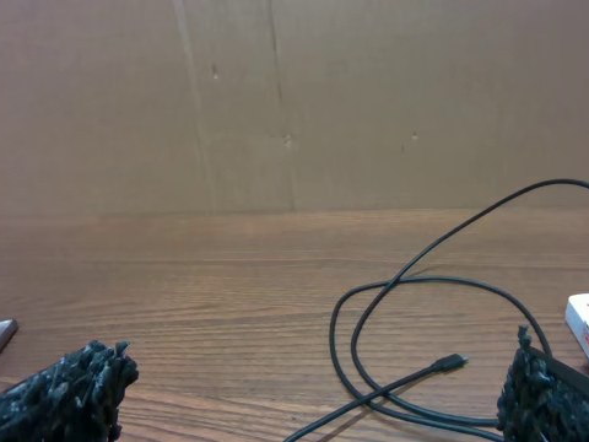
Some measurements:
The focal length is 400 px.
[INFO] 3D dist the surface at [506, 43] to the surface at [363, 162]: 24.4 cm
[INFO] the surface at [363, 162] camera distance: 60.4 cm
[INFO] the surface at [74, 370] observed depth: 8.0 cm
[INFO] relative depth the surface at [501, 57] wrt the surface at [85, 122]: -19.3 cm
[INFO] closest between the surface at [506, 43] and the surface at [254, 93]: the surface at [506, 43]
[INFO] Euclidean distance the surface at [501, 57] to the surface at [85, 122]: 65.6 cm
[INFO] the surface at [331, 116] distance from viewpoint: 58.9 cm
